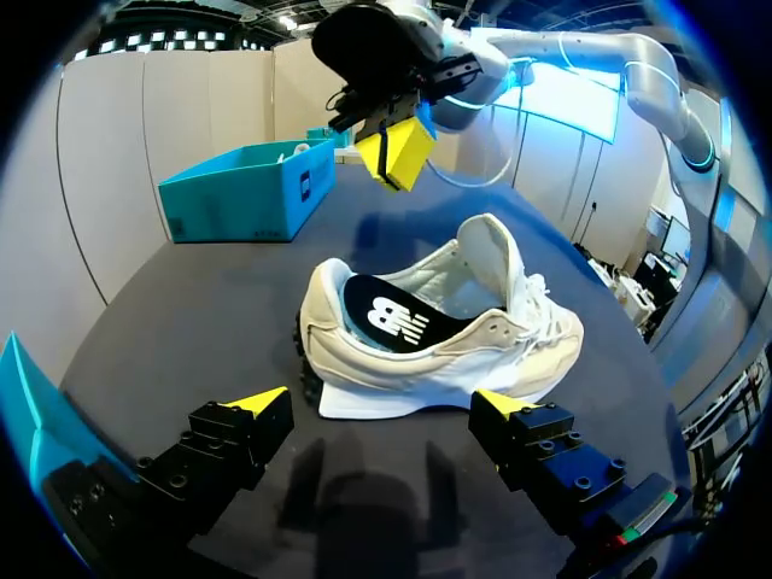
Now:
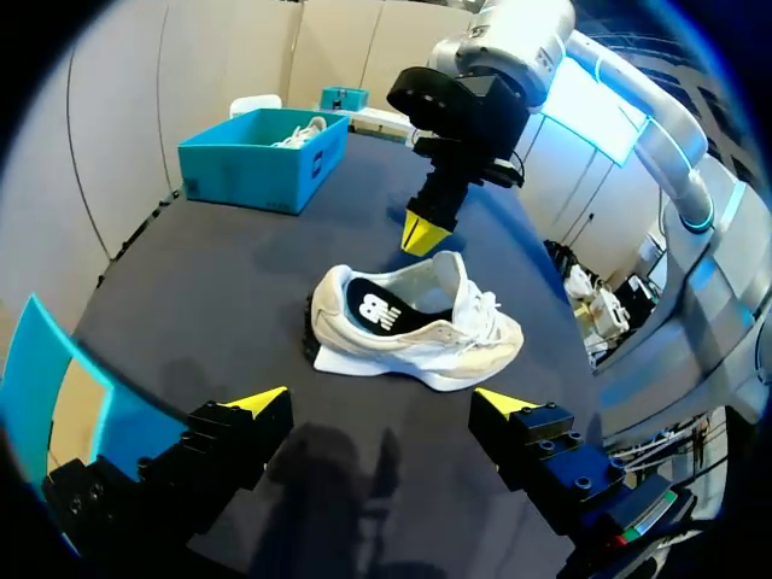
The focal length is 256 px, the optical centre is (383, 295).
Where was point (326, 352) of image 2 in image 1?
[332, 391]
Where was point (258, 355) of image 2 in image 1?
hidden
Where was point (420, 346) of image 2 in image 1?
[466, 359]
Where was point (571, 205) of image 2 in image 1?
[573, 199]
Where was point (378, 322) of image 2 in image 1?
[399, 335]
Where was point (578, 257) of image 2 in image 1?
[590, 251]
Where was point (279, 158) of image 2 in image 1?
[259, 177]
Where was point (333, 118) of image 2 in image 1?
[317, 142]
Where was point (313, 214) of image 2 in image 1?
[306, 238]
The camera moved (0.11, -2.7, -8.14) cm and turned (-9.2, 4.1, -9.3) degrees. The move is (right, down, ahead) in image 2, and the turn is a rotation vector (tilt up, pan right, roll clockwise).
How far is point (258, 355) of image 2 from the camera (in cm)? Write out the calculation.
Same point in image 1: hidden, so can't triangulate
Depth by eye ≈ 27.8 cm
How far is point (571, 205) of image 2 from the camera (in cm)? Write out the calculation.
Same point in image 1: (573, 199)
Lens distortion: too large to triangulate
Depth by eye ≈ 178.2 cm
